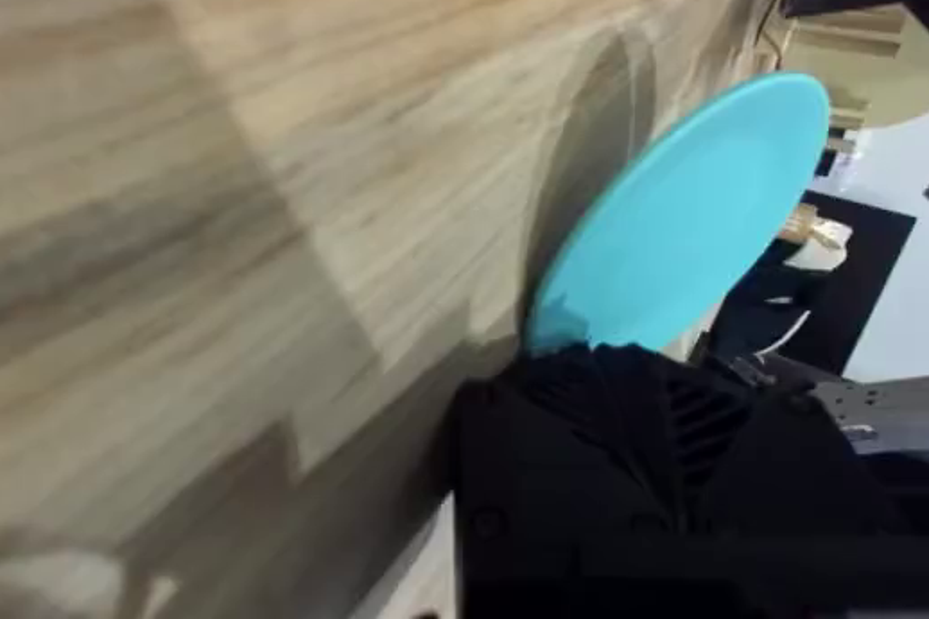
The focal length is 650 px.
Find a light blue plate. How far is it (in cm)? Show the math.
Position in the image: (678, 226)
Edges: (562, 345), (821, 86)
Apparent size = √((821 − 562)² + (345 − 86)²) = 366 px
Physical size ≈ 9.9 cm
Distance from the camera = focal length × physical size ÷ apparent size = 650 × 9.9 ÷ 366 = 17.6 cm
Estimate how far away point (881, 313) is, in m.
2.274
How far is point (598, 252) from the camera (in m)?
0.180
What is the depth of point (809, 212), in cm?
96.6
